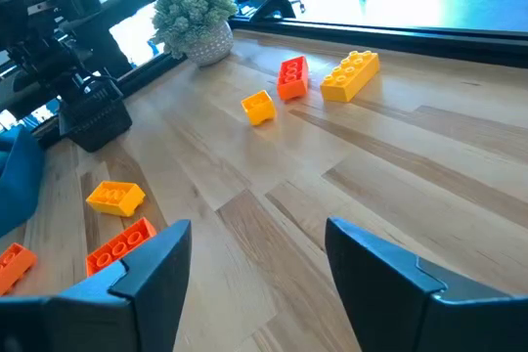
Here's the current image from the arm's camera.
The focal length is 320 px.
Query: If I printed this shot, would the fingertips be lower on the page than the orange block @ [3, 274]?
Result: No.
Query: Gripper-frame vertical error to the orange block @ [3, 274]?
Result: The gripper should go 159 millimetres down.
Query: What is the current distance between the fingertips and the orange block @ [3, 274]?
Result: I'd put it at 349 millimetres.
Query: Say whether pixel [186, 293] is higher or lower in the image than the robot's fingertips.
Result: Pixel [186, 293] is lower in the image.
